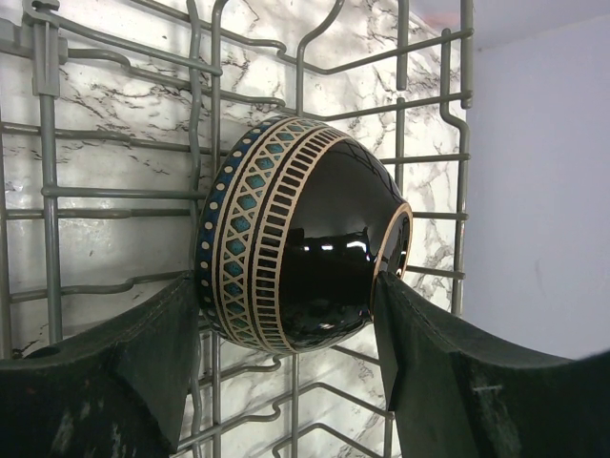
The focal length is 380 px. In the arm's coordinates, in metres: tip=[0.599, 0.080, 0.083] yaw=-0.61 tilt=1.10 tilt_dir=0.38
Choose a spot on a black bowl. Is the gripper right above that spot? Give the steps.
Black bowl: pixel (305, 258)
Where the gripper would land: (293, 280)
Error right in the picture ~ -0.013 m (measured in the arm's xy plane; from this camera angle, the point appears right of the landing spot)
Error up in the picture ~ 0.012 m
Picture right, in the arm's axes = (cos(yaw), sin(yaw)) = (cos(-0.61), sin(-0.61)) = (0.820, -0.573)
Picture up, in the arm's axes = (-sin(yaw), cos(yaw)) = (0.573, 0.820)
Move = error right * picture right + error up * picture up = -0.013 * (0.820, -0.573) + 0.012 * (0.573, 0.820) = (-0.004, 0.017) m
Goal = tip + move = (0.599, 0.080) + (-0.004, 0.017) = (0.595, 0.097) m
Length of the move = sqrt((-0.004)**2 + 0.017**2) = 0.017 m
Lined up (within 0.02 m)? 0.017 < 0.02, so yes
